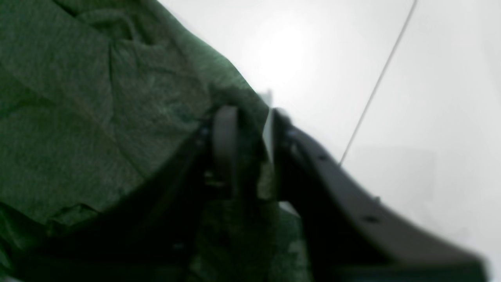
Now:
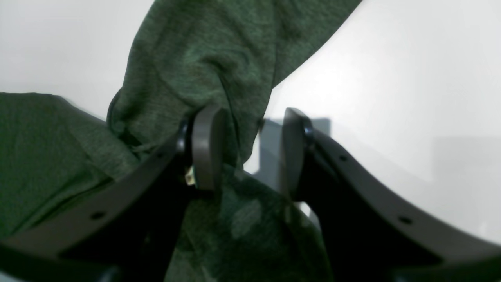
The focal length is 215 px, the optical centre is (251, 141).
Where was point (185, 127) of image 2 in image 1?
moved
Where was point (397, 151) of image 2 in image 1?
[210, 41]
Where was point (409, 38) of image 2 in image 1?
out of view
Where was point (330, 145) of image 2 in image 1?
on the gripper
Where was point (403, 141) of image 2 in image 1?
[215, 34]
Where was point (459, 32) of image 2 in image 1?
out of view
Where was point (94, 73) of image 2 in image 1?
out of view
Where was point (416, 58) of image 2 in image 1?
out of view
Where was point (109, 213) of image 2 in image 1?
on the gripper
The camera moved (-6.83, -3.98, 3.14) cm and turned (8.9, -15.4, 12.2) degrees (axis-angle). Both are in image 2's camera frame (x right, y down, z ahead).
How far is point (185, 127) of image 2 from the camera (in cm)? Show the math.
Same point in image 1: it moved, so can't triangulate
Estimated depth ≈ 8.7 cm
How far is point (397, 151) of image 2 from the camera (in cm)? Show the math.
Same point in image 1: (210, 41)
Lens distortion: small
Without the rotation = (210, 41) rotated by (-8.9, 15.4, -12.2) degrees = (253, 85)
Shift in x = 253 - 397 = -144 px
Pixels from centre = 253 - 251 = 2 px
Depth = (focal length * move right - pixels from centre * move ahead) / shift = (215 * (-6.83) - 2 * 3.14) / (-144) = (-1468.45 - 6.28) / (-144) = -1474.73 / (-144) = 10.2 cm
